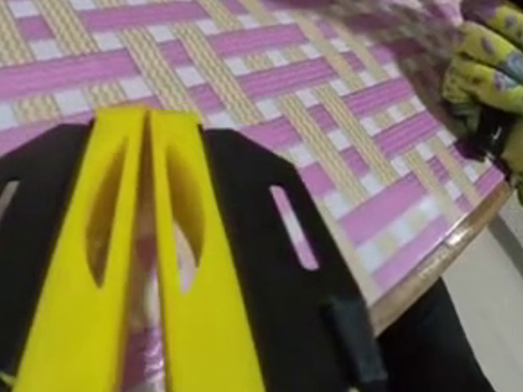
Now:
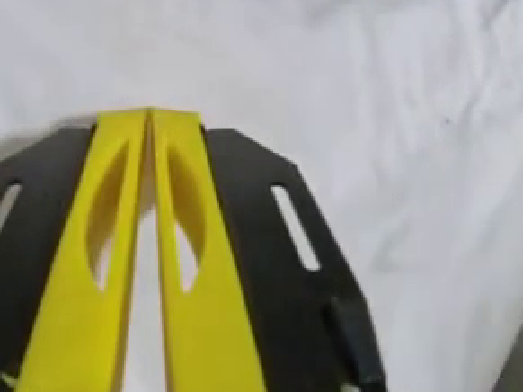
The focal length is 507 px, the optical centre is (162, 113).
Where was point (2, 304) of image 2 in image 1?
on the gripper
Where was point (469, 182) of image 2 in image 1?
hidden
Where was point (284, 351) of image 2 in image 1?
on the gripper
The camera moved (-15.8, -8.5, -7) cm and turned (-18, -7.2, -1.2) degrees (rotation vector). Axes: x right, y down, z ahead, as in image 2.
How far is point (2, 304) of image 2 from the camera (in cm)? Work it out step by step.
Match in image 1: it moves with the camera, so can't triangulate
Estimated depth ≈ 7.4 cm
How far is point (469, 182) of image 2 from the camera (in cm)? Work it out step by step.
Match in image 1: hidden, so can't triangulate
Estimated depth ≈ 24.4 cm
